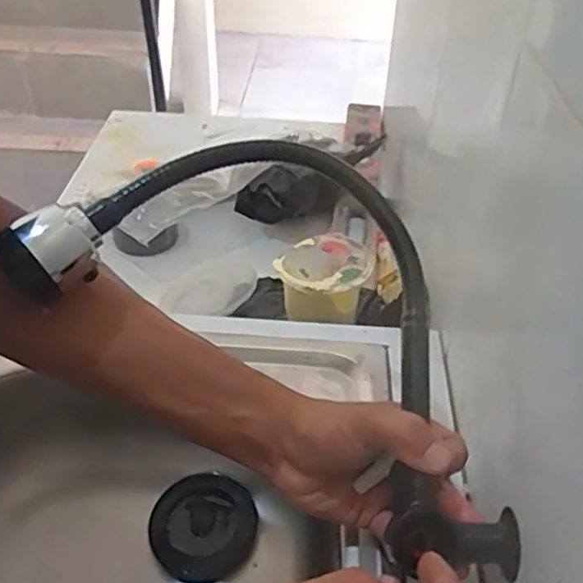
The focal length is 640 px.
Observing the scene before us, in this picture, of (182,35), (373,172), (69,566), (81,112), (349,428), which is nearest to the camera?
(349,428)

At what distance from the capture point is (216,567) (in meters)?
0.522

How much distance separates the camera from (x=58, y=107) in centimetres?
215.8

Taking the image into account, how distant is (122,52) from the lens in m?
2.149

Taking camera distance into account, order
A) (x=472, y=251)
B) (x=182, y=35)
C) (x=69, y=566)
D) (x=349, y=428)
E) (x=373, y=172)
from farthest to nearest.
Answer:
(x=182, y=35) > (x=373, y=172) > (x=472, y=251) > (x=69, y=566) > (x=349, y=428)

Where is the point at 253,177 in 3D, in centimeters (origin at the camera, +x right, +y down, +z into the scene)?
(-5.1, -15.4, 88.0)

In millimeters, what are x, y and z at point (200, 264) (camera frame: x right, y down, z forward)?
(-120, -35, 857)

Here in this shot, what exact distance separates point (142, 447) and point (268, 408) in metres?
0.214

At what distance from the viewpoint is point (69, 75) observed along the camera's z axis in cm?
216.4

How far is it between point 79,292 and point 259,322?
201mm

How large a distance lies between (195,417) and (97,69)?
6.637ft

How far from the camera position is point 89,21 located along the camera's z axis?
2.243 m

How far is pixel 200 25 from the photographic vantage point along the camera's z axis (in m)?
2.596

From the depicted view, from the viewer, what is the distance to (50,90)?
7.083ft

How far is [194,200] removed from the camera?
0.837m

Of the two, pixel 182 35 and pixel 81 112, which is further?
pixel 182 35

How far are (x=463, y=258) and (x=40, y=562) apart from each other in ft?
2.231

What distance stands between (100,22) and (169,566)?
6.972 feet

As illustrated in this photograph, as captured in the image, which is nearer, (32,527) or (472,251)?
(32,527)

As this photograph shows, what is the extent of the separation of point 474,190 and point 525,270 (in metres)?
0.135

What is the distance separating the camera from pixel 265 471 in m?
0.405

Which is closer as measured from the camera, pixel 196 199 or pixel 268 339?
pixel 268 339

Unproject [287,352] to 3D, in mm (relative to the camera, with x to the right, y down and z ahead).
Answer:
(-3, 52, 539)
